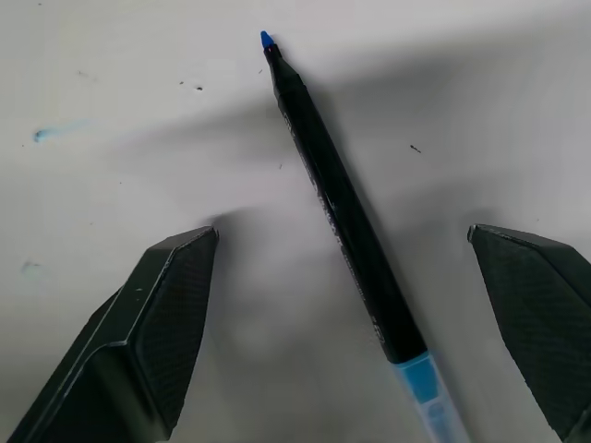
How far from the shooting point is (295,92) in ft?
0.34

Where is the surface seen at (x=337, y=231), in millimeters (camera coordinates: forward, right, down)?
(99, 13, 3)

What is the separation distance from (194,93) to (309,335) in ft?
0.26

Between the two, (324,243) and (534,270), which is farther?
(324,243)

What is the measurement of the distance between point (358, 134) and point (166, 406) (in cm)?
8.6

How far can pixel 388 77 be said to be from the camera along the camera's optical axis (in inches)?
4.49

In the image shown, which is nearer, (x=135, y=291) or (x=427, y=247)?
(x=135, y=291)

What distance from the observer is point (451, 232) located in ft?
0.35

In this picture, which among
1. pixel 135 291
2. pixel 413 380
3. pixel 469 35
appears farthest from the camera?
pixel 469 35

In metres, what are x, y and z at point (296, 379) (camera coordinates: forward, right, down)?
(0.097, 0.002, 0.042)

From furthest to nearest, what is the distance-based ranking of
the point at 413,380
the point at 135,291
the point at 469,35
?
the point at 469,35, the point at 413,380, the point at 135,291

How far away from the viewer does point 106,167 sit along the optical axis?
0.341ft

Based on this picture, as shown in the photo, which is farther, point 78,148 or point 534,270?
point 78,148

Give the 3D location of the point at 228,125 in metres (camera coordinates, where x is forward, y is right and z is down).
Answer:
(0.108, -0.018, -0.029)

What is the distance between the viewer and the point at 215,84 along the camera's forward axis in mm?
110

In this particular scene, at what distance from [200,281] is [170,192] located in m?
0.03

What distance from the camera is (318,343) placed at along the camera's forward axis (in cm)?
10.0

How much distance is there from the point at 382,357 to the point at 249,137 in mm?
73

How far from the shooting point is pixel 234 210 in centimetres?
10.5

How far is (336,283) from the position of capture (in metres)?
0.10

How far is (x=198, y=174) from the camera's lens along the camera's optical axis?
0.346ft

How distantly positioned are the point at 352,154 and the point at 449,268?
0.04 meters
